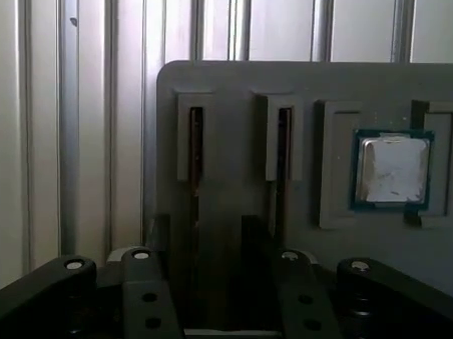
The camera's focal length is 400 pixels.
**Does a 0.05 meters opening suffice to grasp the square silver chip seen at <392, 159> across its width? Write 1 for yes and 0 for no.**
1

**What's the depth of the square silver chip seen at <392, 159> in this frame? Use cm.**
17.3 centimeters from the camera.

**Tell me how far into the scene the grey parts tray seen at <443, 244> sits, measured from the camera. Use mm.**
Its depth is about 190 millimeters.

